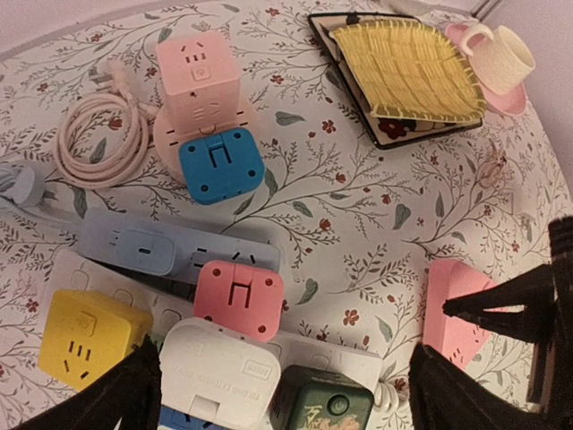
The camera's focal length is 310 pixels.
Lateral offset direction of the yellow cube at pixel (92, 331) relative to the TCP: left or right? Left.
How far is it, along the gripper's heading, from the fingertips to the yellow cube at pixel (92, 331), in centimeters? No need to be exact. 4 cm.
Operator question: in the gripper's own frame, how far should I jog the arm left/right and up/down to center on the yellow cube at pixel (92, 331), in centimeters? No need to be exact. Left by 12 cm / down by 4 cm.
